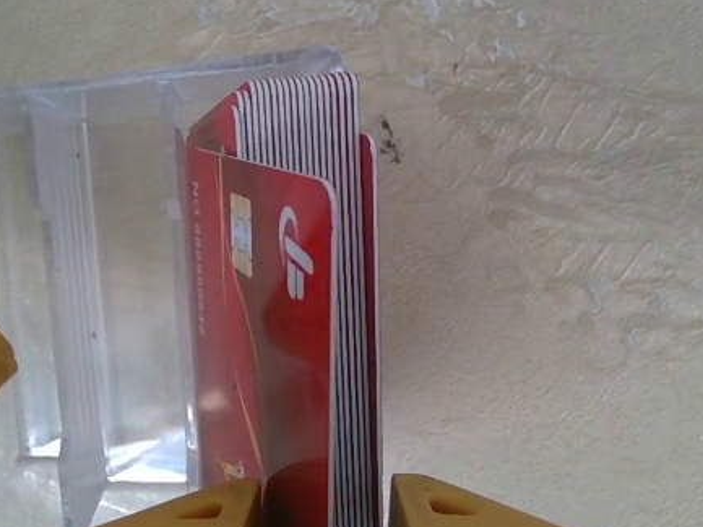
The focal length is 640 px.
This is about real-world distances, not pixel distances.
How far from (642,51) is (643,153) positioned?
0.078ft

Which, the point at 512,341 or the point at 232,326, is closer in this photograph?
the point at 232,326

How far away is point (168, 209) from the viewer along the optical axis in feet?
0.579

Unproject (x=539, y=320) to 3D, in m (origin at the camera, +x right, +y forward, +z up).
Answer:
(0.048, 0.165, -0.015)

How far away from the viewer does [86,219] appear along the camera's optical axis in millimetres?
181

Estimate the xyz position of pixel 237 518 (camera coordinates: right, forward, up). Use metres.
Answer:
(-0.014, 0.076, -0.031)

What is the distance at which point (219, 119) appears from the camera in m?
0.102

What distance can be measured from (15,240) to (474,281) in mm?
134

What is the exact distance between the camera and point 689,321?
159 millimetres

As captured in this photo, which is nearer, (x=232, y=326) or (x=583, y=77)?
(x=232, y=326)

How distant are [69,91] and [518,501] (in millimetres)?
168

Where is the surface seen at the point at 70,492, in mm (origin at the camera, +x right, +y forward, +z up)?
(-88, 194, -72)

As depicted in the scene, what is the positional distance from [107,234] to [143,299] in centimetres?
2.1

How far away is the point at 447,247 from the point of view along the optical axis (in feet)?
0.545

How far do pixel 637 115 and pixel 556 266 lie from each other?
0.040 metres

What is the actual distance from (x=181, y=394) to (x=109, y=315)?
31mm

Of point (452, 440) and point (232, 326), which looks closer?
point (232, 326)

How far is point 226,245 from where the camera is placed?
107mm

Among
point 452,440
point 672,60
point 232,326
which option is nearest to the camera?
point 232,326

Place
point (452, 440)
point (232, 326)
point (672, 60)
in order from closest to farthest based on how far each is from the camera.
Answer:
point (232, 326) < point (672, 60) < point (452, 440)

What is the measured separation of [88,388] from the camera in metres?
0.188

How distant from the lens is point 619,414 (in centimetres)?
16.5

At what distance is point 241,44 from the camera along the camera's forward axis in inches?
6.61
